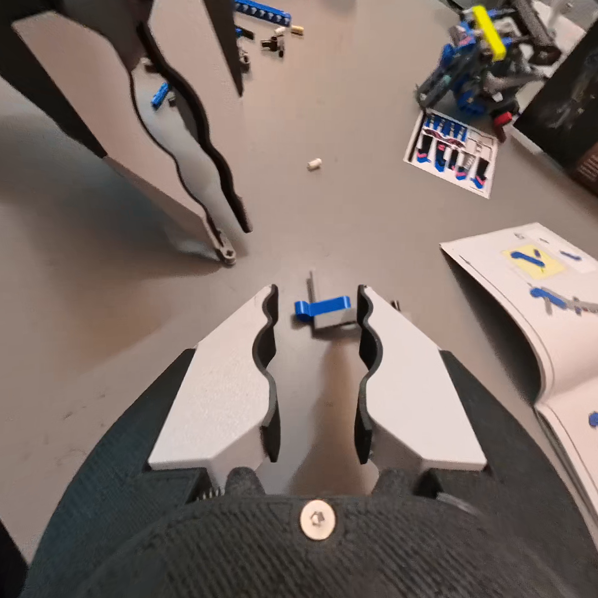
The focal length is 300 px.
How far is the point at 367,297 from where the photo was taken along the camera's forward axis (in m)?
0.12

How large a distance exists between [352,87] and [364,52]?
0.06 meters

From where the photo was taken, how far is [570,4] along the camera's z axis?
0.37 meters

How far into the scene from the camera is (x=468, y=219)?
234 mm

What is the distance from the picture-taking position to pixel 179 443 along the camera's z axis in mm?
65

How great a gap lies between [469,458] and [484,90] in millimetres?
330

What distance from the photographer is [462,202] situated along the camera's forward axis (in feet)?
0.79

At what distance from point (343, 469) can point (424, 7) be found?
506 mm

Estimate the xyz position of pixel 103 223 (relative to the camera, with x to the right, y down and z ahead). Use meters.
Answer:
(-0.117, -0.044, 0.190)

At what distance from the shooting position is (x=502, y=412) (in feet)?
0.22

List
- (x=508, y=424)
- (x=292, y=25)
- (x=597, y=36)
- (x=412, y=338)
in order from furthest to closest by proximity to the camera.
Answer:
(x=292, y=25) → (x=597, y=36) → (x=412, y=338) → (x=508, y=424)

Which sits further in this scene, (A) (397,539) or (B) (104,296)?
(B) (104,296)

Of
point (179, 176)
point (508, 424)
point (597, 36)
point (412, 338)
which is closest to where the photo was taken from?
point (508, 424)

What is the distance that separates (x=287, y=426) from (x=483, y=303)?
0.523 feet

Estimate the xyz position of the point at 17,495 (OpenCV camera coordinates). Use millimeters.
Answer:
(-119, 84, 130)

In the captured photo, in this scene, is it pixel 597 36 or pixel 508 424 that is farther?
pixel 597 36

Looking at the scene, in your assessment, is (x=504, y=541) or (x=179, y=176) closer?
(x=504, y=541)

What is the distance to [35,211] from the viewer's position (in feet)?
0.62

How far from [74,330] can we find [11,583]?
0.11 m

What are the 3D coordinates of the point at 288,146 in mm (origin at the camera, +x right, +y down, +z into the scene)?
(-7, -119, 240)

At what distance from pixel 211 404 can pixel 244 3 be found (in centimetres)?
38.0

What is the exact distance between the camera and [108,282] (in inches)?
6.90

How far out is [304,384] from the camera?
0.16 meters
